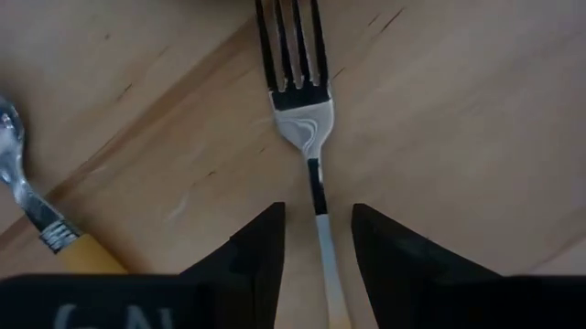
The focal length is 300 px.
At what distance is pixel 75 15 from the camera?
3.85 inches

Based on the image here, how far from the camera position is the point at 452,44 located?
9.9 cm

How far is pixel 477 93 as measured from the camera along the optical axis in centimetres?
10.2

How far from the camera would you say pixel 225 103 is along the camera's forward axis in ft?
0.338

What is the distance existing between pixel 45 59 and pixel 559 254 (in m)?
0.200

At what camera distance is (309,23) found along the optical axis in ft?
0.319

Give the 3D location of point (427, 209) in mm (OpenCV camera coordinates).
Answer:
(49, 16, 110)

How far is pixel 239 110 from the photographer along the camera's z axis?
0.339 ft

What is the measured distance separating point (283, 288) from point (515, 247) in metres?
0.090

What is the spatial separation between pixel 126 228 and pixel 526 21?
159 mm

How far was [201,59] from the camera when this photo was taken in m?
0.100

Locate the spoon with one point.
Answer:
(37, 215)

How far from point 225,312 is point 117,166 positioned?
0.292 feet

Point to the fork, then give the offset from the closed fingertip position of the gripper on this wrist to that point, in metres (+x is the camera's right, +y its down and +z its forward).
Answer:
[307, 119], offset (-0.006, -0.036, -0.008)

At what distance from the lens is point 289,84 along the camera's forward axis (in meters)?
0.100

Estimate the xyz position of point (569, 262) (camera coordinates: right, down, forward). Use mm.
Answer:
(105, 36, 112)
